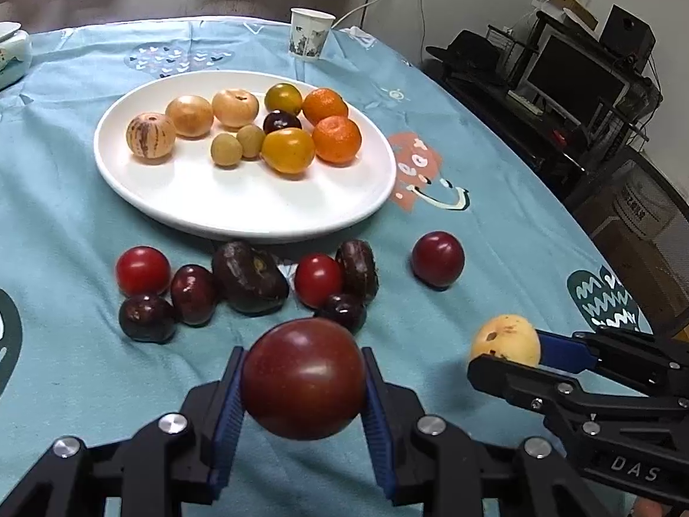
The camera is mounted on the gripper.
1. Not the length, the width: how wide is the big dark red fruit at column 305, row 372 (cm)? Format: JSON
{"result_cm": 3.5}
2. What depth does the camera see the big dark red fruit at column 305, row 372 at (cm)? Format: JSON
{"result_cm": 9.4}
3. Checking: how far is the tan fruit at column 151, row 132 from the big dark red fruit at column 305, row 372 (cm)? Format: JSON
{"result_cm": 23.3}
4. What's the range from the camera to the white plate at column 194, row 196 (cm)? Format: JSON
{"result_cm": 25.8}
